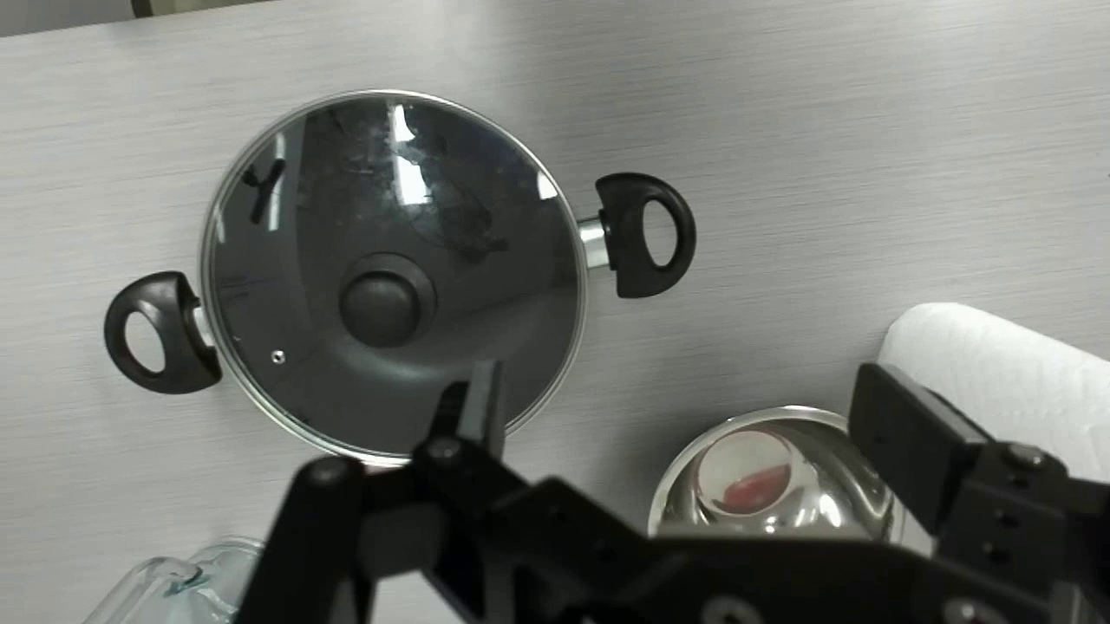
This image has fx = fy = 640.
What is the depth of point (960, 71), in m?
0.47
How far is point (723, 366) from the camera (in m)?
0.54
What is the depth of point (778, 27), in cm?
46.7
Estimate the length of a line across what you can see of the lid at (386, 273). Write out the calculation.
True size ≈ 24.6 cm
Opposite edges: (212, 327), (572, 216)
Size in the image = √((572 − 212)² + (327 − 216)²) = 377 px
